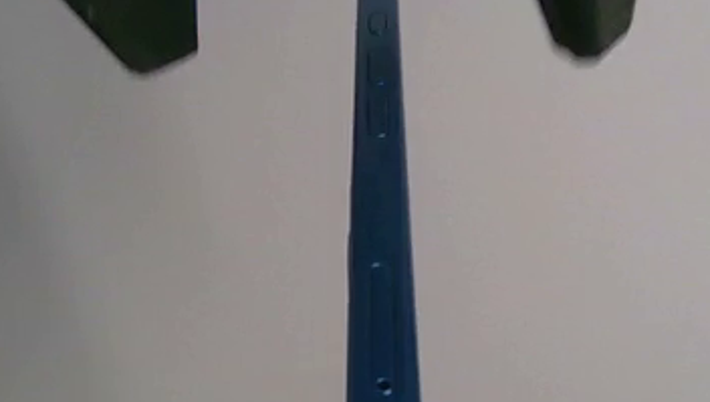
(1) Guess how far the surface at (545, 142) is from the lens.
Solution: 0.521 meters
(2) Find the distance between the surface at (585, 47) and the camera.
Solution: 0.112 meters
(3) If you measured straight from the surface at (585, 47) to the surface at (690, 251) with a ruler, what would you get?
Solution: 0.438 meters
